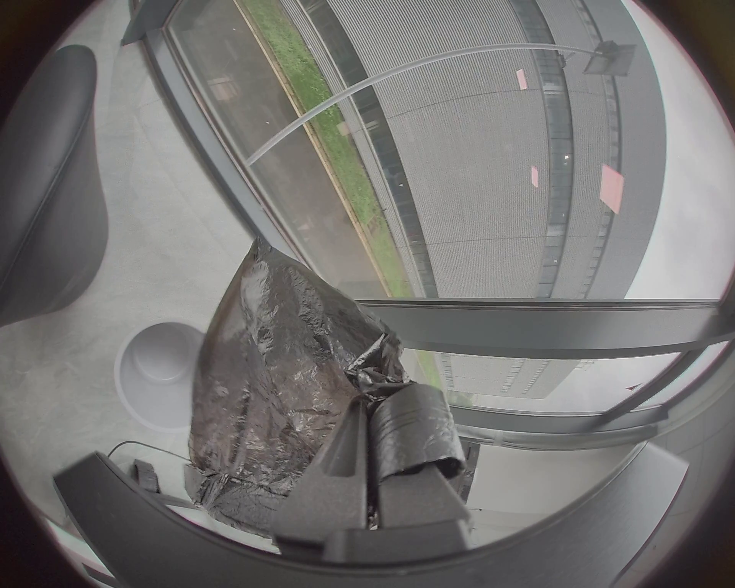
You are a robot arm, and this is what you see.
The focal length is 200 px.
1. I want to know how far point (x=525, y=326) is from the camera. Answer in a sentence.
The range from the camera to point (x=525, y=326) is 0.501 m.
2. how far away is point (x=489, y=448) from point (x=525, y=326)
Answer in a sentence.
The direct distance between point (x=525, y=326) and point (x=489, y=448) works out to 1.826 m.
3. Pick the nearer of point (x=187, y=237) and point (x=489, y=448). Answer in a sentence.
Checking point (x=187, y=237) against point (x=489, y=448), the one with less depth is point (x=187, y=237).
